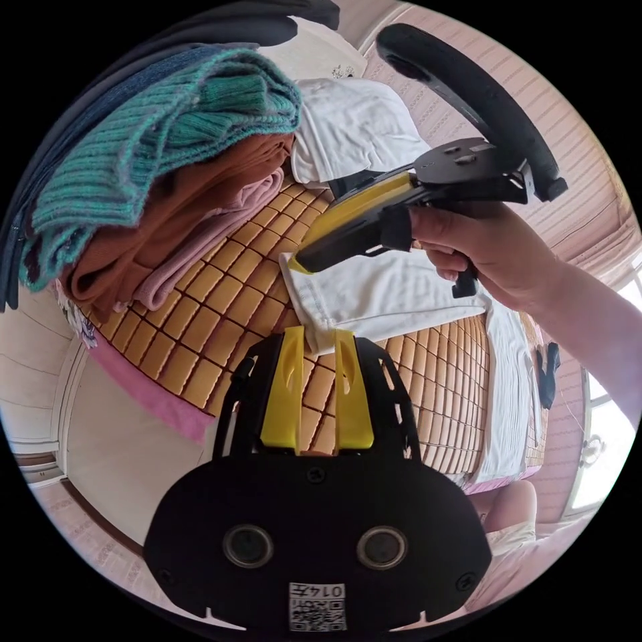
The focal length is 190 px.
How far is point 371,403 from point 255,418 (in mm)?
47

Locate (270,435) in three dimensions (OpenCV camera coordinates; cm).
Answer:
(-1.9, 4.0, 6.1)

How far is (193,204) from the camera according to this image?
0.435 ft

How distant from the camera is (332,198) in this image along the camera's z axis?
1.014ft

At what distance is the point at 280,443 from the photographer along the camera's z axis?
2.33 inches

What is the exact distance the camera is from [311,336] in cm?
21.2

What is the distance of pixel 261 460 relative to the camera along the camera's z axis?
1.91 inches

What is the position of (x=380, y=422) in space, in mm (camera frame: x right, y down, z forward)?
(22, 37, 66)

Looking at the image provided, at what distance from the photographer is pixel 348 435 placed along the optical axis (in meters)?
0.06

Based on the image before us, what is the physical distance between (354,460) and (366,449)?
0.47 inches

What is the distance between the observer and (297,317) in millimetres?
214

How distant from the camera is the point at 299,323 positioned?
0.21 meters

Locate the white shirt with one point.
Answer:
(401, 294)

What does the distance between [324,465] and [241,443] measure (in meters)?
0.03
